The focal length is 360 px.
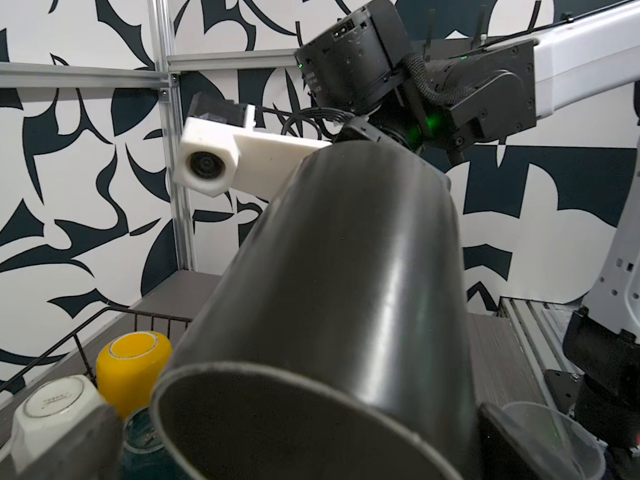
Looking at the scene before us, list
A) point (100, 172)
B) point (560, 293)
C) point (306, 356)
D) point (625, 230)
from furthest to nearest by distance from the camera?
point (560, 293)
point (100, 172)
point (625, 230)
point (306, 356)

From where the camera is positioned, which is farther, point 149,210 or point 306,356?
point 149,210

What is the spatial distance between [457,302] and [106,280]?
2.413 ft

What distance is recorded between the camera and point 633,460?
1.422 ft

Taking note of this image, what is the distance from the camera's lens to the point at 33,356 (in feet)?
1.788

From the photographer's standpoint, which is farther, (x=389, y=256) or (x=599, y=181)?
(x=599, y=181)

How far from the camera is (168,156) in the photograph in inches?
32.02

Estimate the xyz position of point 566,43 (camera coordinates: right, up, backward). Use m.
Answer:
(0.171, 0.129, -0.261)

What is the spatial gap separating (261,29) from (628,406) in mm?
769

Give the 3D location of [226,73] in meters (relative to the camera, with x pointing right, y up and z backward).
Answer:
(-0.202, 0.336, -0.746)

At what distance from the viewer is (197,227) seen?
89.0 cm

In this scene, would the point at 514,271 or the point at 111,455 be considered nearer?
the point at 111,455

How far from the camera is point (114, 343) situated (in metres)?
0.398

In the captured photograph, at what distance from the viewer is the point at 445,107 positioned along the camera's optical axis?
249mm

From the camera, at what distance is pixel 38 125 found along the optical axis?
1.705ft

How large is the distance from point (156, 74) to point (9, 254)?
16.62 inches

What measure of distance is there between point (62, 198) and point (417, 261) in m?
0.662

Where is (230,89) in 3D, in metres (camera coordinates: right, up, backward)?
(-0.196, 0.308, -0.756)

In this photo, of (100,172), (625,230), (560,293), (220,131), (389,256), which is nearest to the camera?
(389,256)

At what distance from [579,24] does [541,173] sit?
0.466 meters

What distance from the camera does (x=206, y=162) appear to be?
0.633 feet

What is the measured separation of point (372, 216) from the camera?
0.354 feet

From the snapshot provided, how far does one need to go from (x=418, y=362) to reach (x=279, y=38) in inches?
29.46
